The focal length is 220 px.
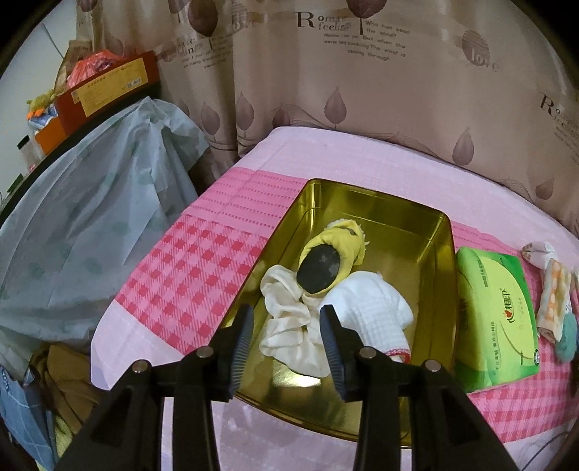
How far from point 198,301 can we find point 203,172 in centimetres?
70.5

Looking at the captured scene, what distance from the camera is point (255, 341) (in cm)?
18.7

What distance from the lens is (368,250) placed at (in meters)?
0.243

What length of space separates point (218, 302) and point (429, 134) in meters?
0.471

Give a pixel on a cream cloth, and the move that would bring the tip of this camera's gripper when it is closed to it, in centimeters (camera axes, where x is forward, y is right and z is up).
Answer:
(290, 326), offset (3.1, 0.3, -2.4)

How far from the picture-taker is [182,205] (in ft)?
2.436

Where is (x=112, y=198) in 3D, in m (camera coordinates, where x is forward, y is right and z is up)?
(0.495, -0.513, 0.148)

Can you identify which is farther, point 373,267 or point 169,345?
point 373,267

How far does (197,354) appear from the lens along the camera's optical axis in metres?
0.074

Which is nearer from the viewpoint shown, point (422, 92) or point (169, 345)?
point (169, 345)

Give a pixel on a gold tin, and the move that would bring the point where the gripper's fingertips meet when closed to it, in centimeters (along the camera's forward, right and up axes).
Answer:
(445, 232), offset (6.7, 17.5, 5.3)

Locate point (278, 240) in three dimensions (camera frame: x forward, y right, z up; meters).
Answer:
(0.212, -0.007, 0.008)

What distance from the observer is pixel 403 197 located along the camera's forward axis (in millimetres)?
300

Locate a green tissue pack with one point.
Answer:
(496, 315)

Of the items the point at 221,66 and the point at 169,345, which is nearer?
the point at 169,345

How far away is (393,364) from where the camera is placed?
0.220 feet

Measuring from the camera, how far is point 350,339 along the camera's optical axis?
0.088 metres

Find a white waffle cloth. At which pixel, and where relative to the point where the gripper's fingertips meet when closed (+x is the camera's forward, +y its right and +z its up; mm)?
(373,308), offset (20, 64, -9)

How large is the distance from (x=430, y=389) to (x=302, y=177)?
0.333 m

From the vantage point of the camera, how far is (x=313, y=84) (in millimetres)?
384

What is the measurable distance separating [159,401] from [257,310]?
13.9 cm
